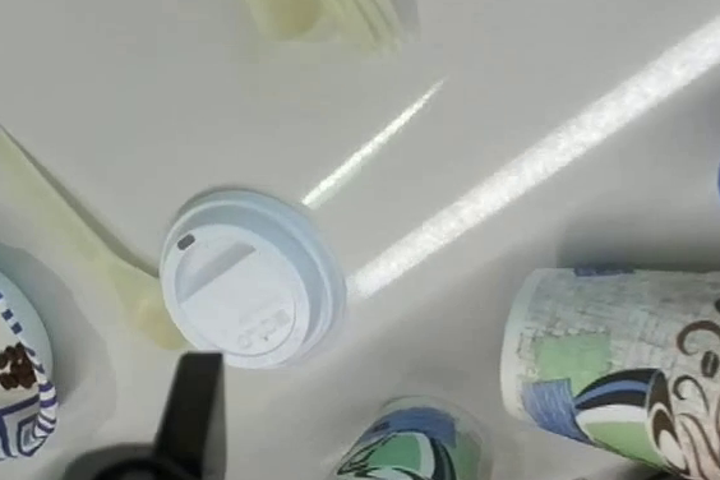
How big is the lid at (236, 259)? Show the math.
Real span ≈ 8.7 cm
Opposite edges: (200, 196), (293, 360)
Span in pixels = √((293 - 200)² + (360 - 196)²) = 189 px
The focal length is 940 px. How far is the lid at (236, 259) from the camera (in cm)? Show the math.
Distance = focal length × real span / span in pixels = 940 × 8.7 / 189 = 43.3 cm
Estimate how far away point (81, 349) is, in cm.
53.8
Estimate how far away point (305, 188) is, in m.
0.415
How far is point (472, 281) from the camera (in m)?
0.404
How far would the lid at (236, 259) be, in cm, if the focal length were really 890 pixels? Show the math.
Distance = focal length × real span / span in pixels = 890 × 8.7 / 189 = 41.0 cm
